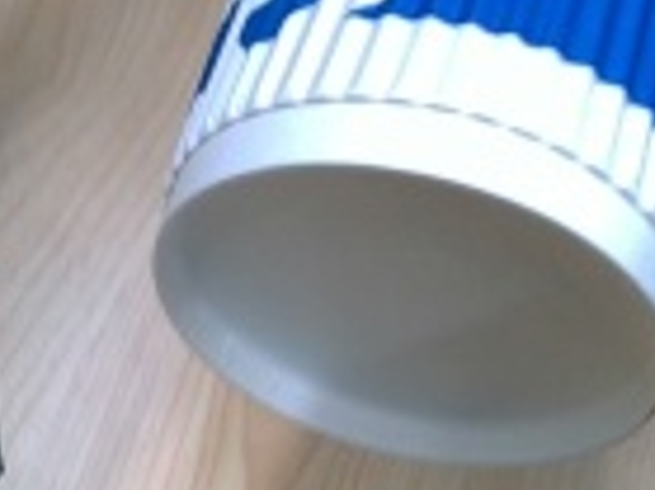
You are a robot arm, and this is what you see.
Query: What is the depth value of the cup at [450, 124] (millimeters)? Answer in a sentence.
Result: The cup at [450, 124] appears at a camera distance of 100 mm.
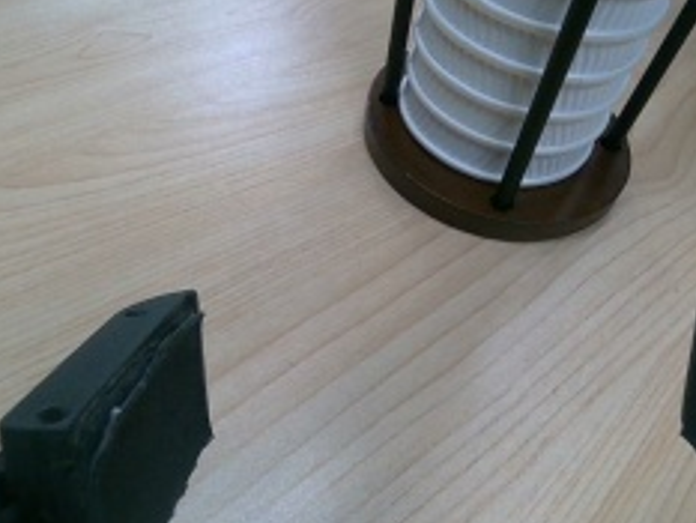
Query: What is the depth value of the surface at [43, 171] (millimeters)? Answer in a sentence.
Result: The surface at [43, 171] appears at a camera distance of 227 mm.
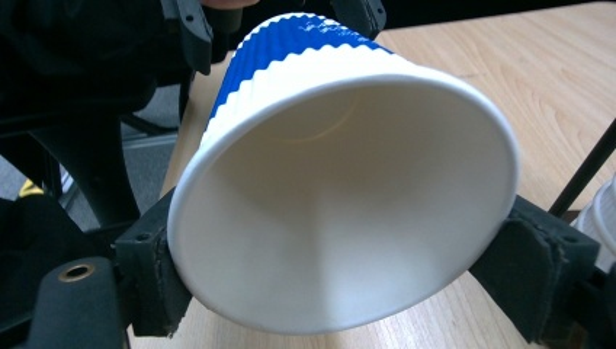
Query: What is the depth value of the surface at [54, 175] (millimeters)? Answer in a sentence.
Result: The surface at [54, 175] appears at a camera distance of 1081 mm.
